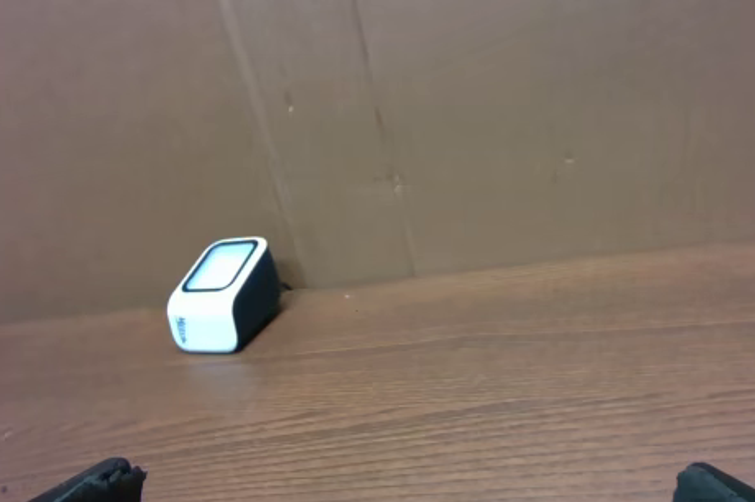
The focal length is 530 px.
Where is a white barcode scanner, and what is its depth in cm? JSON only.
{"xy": [222, 305], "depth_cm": 55.2}
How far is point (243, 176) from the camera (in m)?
0.65
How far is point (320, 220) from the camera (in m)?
0.66
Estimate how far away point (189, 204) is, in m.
0.69
